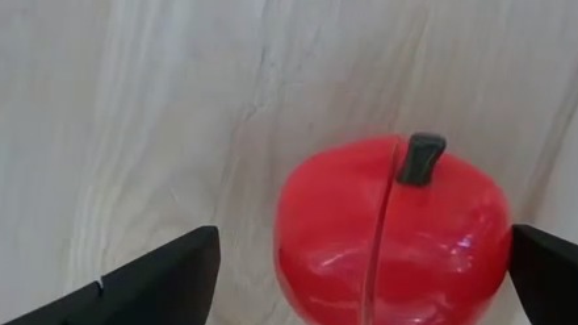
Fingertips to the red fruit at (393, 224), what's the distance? It's 2.3 cm.
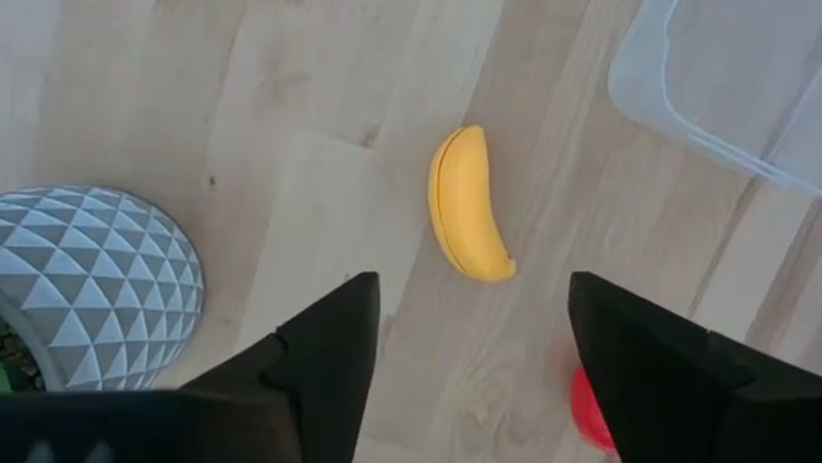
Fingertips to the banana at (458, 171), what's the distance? It's 15.5 cm.
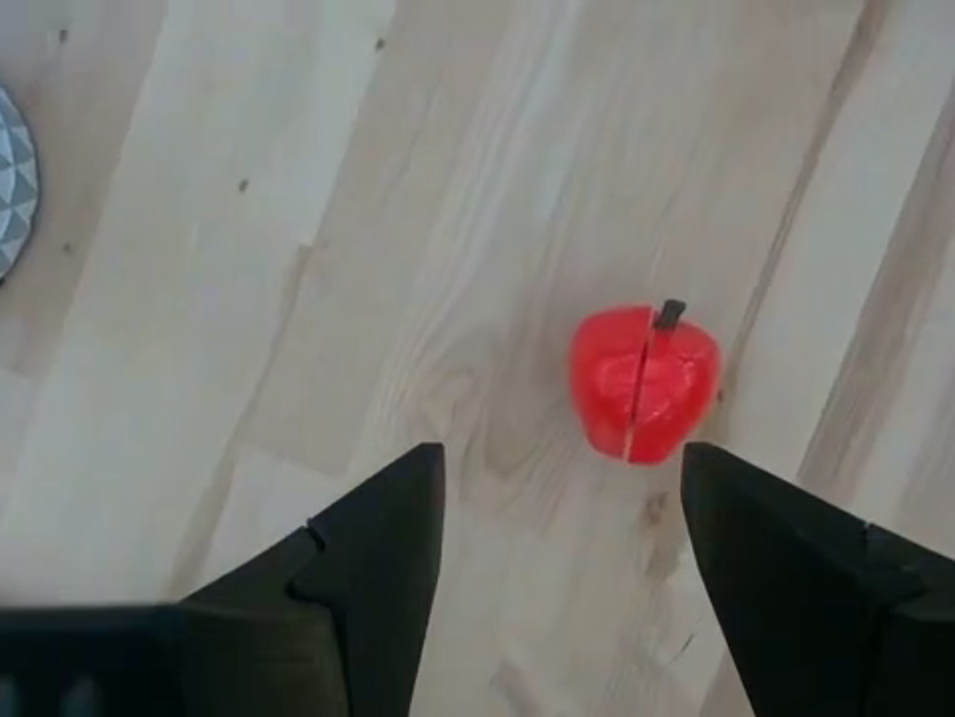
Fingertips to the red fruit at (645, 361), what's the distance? It's 12.7 cm.
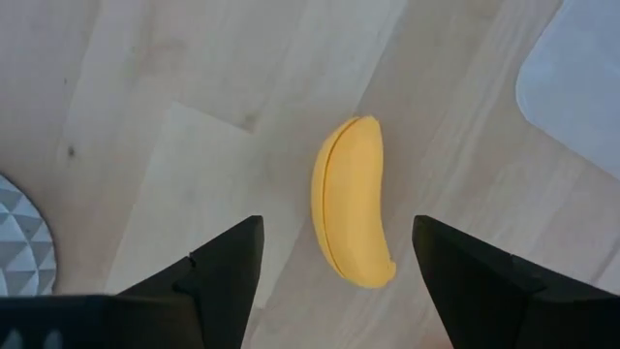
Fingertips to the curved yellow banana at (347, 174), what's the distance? It's 4.3 cm.
